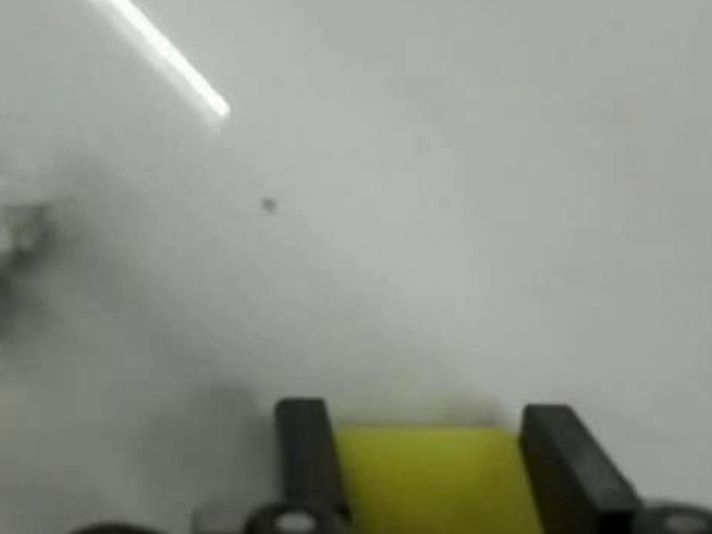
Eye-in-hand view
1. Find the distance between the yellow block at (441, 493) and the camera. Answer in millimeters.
162 millimeters
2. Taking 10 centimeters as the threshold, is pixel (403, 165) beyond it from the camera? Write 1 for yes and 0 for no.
1
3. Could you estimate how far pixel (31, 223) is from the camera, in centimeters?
15.6 centimeters
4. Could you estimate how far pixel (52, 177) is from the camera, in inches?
6.8 inches
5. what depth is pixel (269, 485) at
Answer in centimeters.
18.8 centimeters
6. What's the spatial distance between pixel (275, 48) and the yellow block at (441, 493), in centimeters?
7.1 centimeters
